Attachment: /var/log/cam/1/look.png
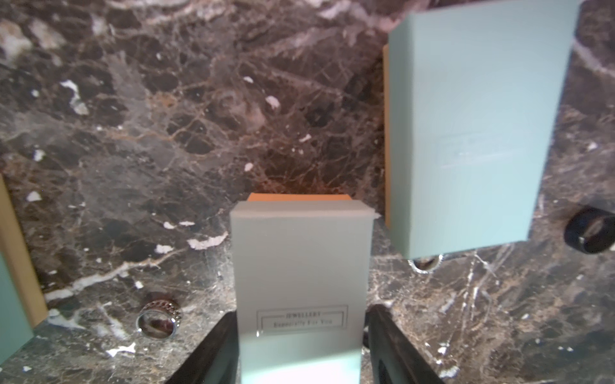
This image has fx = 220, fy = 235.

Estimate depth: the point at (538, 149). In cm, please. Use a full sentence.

The distance from the camera to the point at (538, 149) is 7.5 centimetres.

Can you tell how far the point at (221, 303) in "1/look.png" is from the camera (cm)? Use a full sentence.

The depth of the point at (221, 303) in "1/look.png" is 12.5 centimetres.

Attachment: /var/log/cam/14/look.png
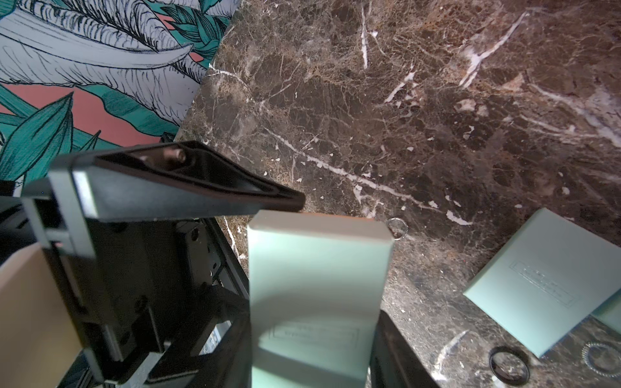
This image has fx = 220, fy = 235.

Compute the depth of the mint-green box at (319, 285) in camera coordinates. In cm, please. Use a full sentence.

The depth of the mint-green box at (319, 285) is 8.0 centimetres.

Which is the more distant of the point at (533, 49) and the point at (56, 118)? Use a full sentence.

Between the point at (533, 49) and the point at (56, 118), the more distant from the lens is the point at (56, 118).

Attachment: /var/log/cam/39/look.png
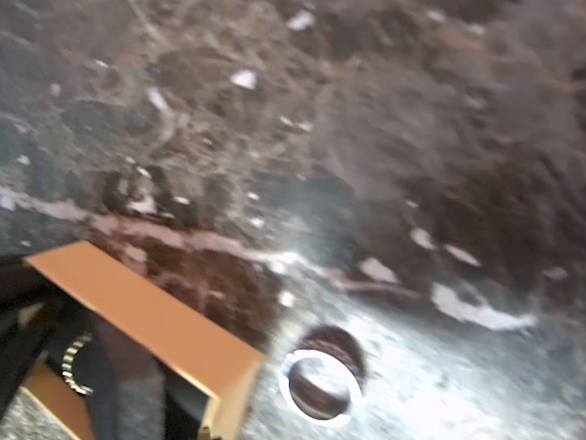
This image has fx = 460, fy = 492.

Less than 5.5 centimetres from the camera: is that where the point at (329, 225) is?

No.

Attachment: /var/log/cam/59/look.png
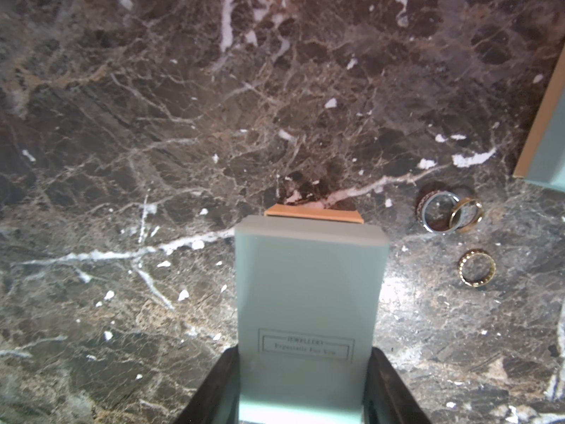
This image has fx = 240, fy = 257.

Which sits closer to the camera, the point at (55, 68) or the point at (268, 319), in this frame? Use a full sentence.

Of the point at (55, 68) and the point at (268, 319), the lower depth value goes to the point at (268, 319).

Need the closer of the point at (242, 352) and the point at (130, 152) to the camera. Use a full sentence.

Looking at the point at (242, 352) and the point at (130, 152), what sits nearer the lens is the point at (242, 352).

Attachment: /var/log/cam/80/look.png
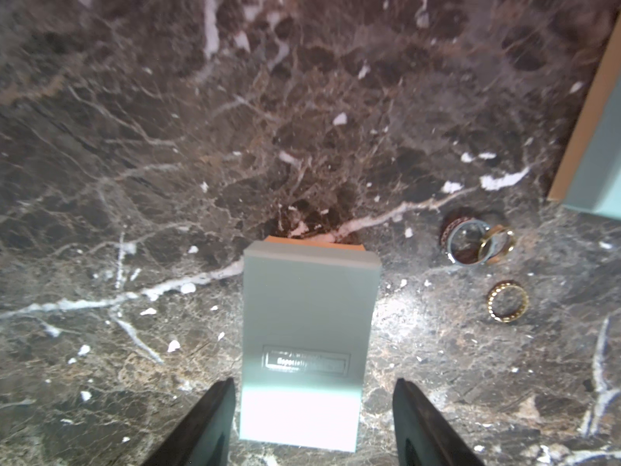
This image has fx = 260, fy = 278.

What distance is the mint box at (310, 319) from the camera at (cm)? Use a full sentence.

The z-distance from the camera to the mint box at (310, 319) is 9.7 centimetres.

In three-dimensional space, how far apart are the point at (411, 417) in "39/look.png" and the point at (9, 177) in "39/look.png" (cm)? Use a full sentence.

The point at (9, 177) in "39/look.png" lies at a distance from the point at (411, 417) in "39/look.png" of about 15.8 centimetres.

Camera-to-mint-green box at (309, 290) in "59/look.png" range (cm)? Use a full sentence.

Relative to the camera, the mint-green box at (309, 290) in "59/look.png" sits at a depth of 8.0 centimetres.

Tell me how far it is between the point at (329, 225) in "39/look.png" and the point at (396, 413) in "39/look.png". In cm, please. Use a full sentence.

The distance of the point at (329, 225) in "39/look.png" from the point at (396, 413) in "39/look.png" is about 5.2 centimetres.

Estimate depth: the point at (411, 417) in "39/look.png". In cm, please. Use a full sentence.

The distance from the camera to the point at (411, 417) in "39/look.png" is 13.5 centimetres.

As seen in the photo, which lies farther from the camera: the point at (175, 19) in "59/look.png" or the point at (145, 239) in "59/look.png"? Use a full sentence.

Depth comparison of the point at (175, 19) in "59/look.png" and the point at (145, 239) in "59/look.png": the farther is the point at (145, 239) in "59/look.png".

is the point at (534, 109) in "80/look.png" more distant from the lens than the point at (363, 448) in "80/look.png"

No.

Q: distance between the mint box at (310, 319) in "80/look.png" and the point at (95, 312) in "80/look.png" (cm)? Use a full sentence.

The real-world distance between the mint box at (310, 319) in "80/look.png" and the point at (95, 312) in "80/look.png" is approximately 13.2 centimetres.

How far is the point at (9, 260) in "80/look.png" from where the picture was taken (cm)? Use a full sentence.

The point at (9, 260) in "80/look.png" has a depth from the camera of 14.4 centimetres.

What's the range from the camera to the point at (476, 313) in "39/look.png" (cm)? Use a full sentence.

The depth of the point at (476, 313) in "39/look.png" is 12.4 centimetres.

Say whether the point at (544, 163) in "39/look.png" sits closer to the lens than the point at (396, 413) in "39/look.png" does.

Yes.

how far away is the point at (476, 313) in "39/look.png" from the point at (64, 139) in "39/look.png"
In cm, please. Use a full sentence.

Going straight from the point at (64, 139) in "39/look.png" to the point at (476, 313) in "39/look.png" covers 13.5 centimetres.

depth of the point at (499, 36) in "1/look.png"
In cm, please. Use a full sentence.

The distance between the lens and the point at (499, 36) in "1/look.png" is 6.4 centimetres.

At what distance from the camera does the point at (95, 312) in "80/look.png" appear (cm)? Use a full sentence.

By my estimate, the point at (95, 312) in "80/look.png" is 14.8 centimetres from the camera.

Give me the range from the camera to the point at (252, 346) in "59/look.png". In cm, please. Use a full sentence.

In camera coordinates, the point at (252, 346) in "59/look.png" has a depth of 8.8 centimetres.

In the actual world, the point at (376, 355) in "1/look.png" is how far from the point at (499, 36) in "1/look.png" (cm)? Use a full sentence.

The segment joining the point at (376, 355) in "1/look.png" and the point at (499, 36) in "1/look.png" has a length of 11.5 centimetres.

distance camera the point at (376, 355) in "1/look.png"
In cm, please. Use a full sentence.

The range from the camera to the point at (376, 355) in "1/look.png" is 9.2 centimetres.

